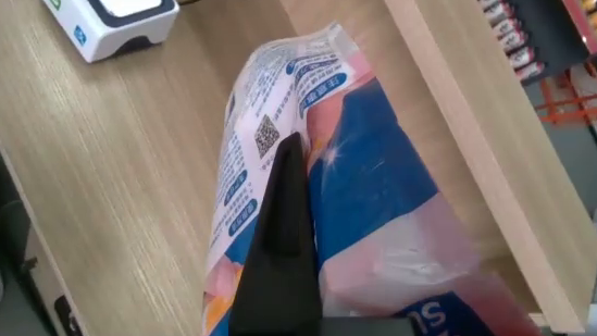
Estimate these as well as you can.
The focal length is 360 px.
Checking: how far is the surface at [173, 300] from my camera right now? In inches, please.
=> Approximately 13.7 in.
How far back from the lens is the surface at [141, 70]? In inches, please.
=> Approximately 16.1 in.
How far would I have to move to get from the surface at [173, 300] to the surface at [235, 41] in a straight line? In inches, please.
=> Approximately 14.6 in.
